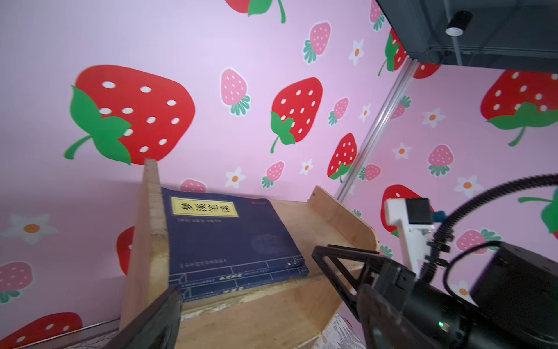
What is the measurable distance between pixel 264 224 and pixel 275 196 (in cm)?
36.7

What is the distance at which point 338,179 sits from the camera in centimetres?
85.6

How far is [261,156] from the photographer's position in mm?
564

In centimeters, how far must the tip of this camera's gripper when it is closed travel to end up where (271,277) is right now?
16.2

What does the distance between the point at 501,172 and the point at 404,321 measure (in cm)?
76.8

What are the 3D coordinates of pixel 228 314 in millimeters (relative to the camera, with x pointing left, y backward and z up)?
(89, -418, -262)

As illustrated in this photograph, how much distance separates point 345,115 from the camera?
0.68 metres

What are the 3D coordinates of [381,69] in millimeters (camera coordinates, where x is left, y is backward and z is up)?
(-381, -669, 367)

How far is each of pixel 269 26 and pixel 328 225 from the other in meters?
0.43

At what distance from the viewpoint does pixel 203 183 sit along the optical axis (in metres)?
0.50

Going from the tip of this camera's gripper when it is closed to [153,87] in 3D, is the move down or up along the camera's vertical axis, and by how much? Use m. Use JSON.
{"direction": "up", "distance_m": 0.214}

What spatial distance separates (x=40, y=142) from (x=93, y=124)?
0.07 metres

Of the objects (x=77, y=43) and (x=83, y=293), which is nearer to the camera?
(x=77, y=43)

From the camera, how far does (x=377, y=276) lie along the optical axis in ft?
0.64

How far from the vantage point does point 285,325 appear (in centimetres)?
44.7

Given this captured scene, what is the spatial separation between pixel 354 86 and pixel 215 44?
18.28 inches

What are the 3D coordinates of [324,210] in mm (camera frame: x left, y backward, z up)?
(-135, -486, -64)

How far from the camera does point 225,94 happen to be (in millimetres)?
427

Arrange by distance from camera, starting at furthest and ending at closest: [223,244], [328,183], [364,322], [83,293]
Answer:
1. [328,183]
2. [83,293]
3. [223,244]
4. [364,322]

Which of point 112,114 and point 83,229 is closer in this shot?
point 112,114

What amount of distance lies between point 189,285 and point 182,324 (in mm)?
255

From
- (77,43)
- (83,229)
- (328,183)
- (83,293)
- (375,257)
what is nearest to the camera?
(375,257)

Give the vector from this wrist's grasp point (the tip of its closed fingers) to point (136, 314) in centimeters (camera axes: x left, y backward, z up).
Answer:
(12.7, -9.2, -6.5)

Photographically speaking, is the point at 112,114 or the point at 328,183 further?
the point at 328,183

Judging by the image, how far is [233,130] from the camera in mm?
477

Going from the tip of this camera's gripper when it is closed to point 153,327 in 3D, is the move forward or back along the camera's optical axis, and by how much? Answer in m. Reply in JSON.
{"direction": "back", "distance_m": 0.023}

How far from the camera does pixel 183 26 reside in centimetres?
33.7
